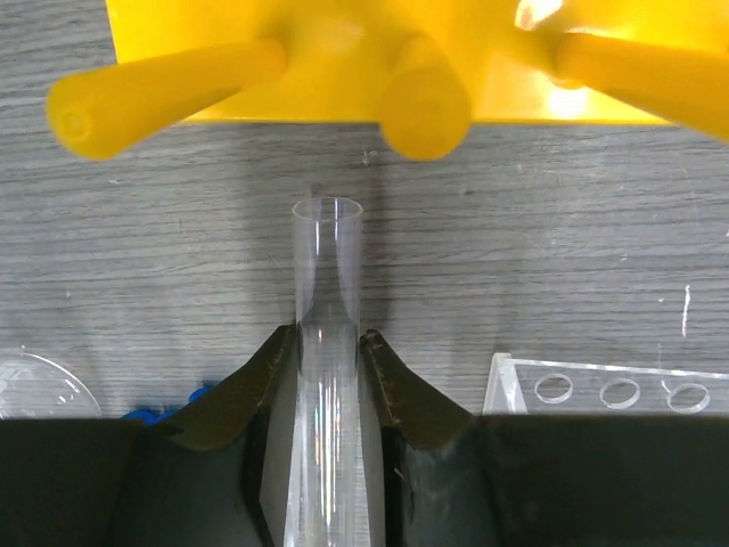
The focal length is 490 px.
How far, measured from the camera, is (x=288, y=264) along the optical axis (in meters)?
0.14

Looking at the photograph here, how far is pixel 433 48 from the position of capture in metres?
0.10

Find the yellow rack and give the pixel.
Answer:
(235, 34)

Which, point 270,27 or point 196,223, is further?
point 196,223

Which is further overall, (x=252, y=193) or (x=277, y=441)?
(x=252, y=193)

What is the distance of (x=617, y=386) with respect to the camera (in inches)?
5.99

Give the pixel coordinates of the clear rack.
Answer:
(656,393)

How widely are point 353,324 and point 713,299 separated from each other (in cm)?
9.8

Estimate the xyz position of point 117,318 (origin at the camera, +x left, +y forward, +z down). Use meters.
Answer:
(0.081, 0.157, 0.015)

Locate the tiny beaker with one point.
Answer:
(7, 385)

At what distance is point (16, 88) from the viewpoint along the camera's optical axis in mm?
125

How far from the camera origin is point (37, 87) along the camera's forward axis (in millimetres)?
124

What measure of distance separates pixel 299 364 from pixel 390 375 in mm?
45

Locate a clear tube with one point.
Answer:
[327, 256]

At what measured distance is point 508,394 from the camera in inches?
5.81

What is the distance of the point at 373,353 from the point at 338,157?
51 mm

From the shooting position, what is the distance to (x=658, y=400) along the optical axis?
0.15 metres

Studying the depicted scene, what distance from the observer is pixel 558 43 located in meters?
0.10

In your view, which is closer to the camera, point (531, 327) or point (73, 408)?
point (531, 327)

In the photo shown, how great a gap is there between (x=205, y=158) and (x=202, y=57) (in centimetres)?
6.5

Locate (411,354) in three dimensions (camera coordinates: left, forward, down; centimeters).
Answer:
(-1.4, 15.4, 2.5)
